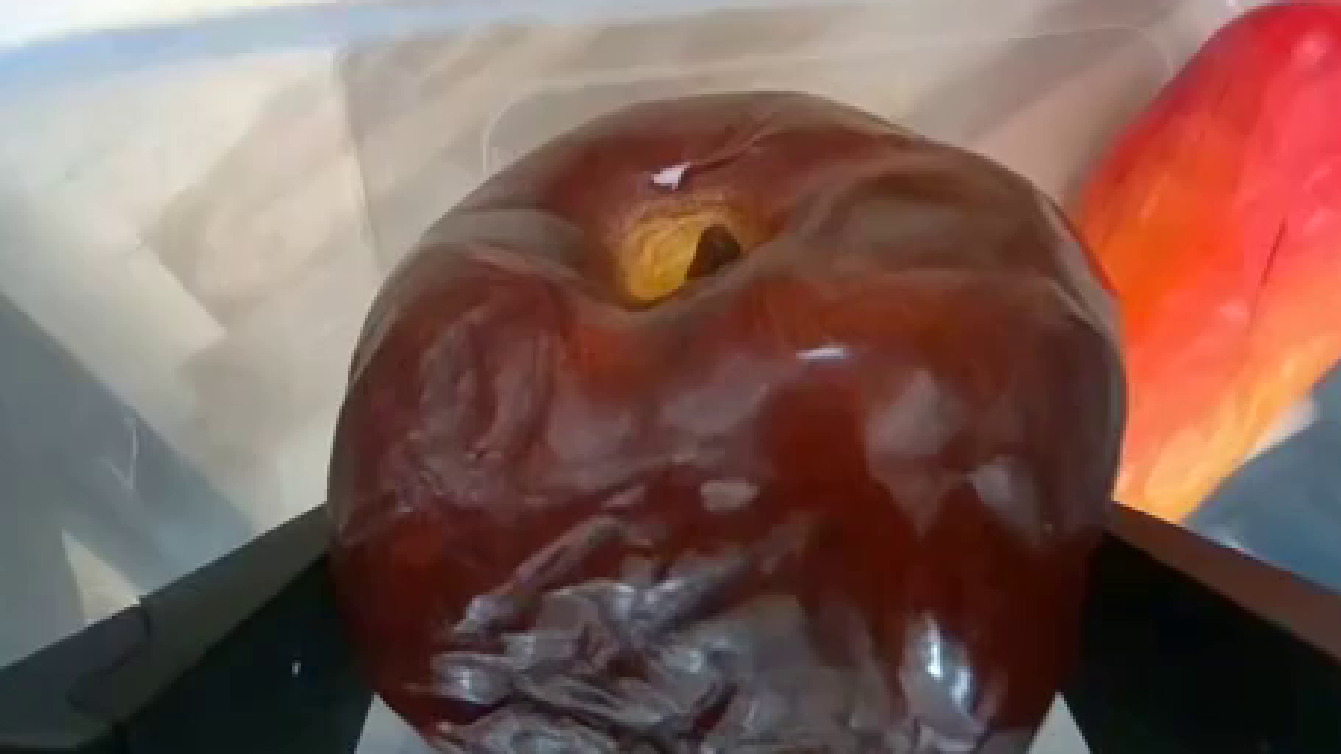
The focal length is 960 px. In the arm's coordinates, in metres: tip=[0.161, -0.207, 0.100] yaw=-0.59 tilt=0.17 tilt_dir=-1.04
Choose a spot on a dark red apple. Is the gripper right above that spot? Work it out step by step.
Dark red apple: at (726, 466)
Where the gripper would land: (725, 524)
Error right in the image ≈ -0.007 m
Error up in the image ≈ 0.025 m
Image right, in the arm's axes = (cos(yaw), sin(yaw)) = (cos(-0.59), sin(-0.59)) = (0.831, -0.556)
Image up, in the arm's axes = (-sin(yaw), cos(yaw)) = (0.556, 0.831)
Move = error right × image right + error up × image up = -0.007 × (0.831, -0.556) + 0.025 × (0.556, 0.831) = (0.008, 0.025) m
Goal = tip + move = (0.161, -0.207) + (0.008, 0.025) = (0.169, -0.182) m
Distance to move = √(0.008² + 0.025²) = 0.026 m
Lined up (within 0.02 m)? 0.026 ≥ 0.02, so no
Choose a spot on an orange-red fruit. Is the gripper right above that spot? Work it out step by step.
Orange-red fruit: at (1265, 234)
Where the gripper would land: (725, 524)
Error right in the image ≈ 0.118 m
Error up in the image ≈ 0.009 m
Image right, in the arm's axes = (cos(yaw), sin(yaw)) = (cos(-0.59), sin(-0.59)) = (0.831, -0.556)
Image up, in the arm's axes = (-sin(yaw), cos(yaw)) = (0.556, 0.831)
Move = error right × image right + error up × image up = 0.118 × (0.831, -0.556) + 0.009 × (0.556, 0.831) = (0.103, -0.058) m
Goal = tip + move = (0.161, -0.207) + (0.103, -0.058) = (0.264, -0.265) m
Distance to move = √(0.103² + (-0.058)²) = 0.118 m
Lined up (within 0.02 m)? 0.118 ≥ 0.02, so no
